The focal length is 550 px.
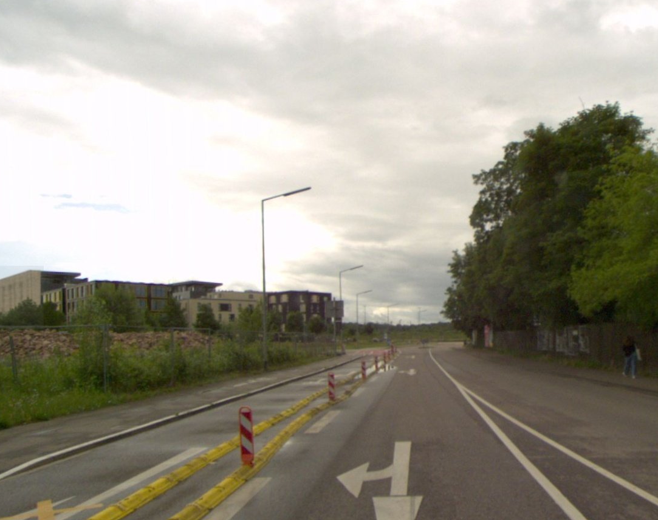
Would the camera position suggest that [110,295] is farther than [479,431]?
Yes

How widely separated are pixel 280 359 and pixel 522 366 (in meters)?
13.4

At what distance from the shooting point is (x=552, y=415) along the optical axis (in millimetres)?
10968

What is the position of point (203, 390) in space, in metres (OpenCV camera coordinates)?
(-3.94, 4.30, 18.54)

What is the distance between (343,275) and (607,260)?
127 feet

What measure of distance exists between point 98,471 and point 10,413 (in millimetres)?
4994

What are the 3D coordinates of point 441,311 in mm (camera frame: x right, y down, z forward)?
(14403, 6411, 67369)

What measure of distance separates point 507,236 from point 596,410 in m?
20.7

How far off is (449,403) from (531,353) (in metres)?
21.0

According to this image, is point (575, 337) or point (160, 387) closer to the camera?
point (160, 387)

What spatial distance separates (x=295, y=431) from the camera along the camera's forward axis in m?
9.78

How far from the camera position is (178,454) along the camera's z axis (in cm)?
855

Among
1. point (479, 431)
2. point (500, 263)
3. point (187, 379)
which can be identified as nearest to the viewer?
point (479, 431)

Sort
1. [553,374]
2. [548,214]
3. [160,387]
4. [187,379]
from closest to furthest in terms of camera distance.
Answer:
1. [160,387]
2. [187,379]
3. [553,374]
4. [548,214]

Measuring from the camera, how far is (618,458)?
6759 mm

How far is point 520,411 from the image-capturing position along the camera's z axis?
11.6 metres

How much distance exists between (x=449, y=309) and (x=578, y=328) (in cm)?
4117

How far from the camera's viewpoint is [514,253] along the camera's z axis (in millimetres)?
26781

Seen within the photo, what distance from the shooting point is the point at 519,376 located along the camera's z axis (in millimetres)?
21767

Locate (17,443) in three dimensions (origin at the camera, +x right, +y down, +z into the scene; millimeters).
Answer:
(-5036, 3094, 9754)

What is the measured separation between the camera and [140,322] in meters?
71.9

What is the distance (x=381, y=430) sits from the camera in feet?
31.7

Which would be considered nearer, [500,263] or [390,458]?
[390,458]
